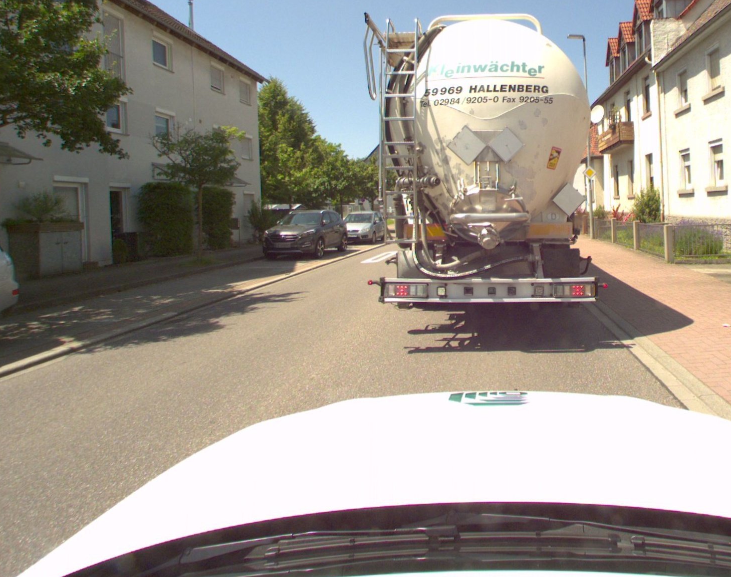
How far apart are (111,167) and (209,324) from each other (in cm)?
1159

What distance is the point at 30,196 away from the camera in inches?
546

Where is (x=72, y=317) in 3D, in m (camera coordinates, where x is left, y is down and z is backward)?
(4.43, 0.34, -9.16)

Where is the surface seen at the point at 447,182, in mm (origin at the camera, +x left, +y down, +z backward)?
(-925, -1151, -5248)

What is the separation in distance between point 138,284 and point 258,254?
21.4 ft

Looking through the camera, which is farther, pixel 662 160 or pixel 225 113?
pixel 225 113

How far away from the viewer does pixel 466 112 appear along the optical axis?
494cm

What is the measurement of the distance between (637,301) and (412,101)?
458 centimetres

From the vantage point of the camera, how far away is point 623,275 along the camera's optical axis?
9194 millimetres

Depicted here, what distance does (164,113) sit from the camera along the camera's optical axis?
1927 cm

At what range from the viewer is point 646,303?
21.7 feet

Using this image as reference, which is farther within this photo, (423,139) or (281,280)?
(281,280)

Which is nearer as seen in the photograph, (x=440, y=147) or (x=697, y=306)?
(x=440, y=147)

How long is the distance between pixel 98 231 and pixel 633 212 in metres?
18.7

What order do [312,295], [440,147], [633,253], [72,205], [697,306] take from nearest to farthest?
1. [440,147]
2. [697,306]
3. [312,295]
4. [633,253]
5. [72,205]

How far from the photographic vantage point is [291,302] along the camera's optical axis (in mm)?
9190

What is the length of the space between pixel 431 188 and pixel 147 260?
14464 mm

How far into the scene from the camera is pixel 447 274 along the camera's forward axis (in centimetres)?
518

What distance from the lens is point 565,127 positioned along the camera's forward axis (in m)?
4.99

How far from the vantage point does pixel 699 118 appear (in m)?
13.4

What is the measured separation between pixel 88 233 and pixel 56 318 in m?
7.53

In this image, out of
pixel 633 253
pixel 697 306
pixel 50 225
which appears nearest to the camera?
pixel 697 306

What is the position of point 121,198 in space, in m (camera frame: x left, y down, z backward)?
(7.65, -3.04, -17.88)
